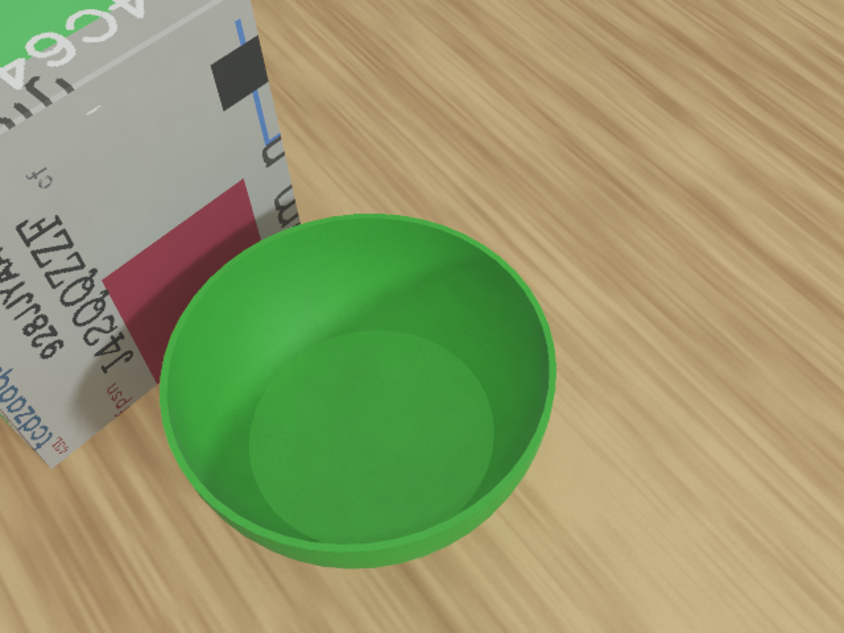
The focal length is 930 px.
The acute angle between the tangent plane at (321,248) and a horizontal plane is 82°.
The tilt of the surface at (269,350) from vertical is 32°.
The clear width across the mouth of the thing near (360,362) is 9.5 cm.
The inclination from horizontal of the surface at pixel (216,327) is 77°.
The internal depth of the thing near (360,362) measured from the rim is 3.7 cm.
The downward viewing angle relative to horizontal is 55°.
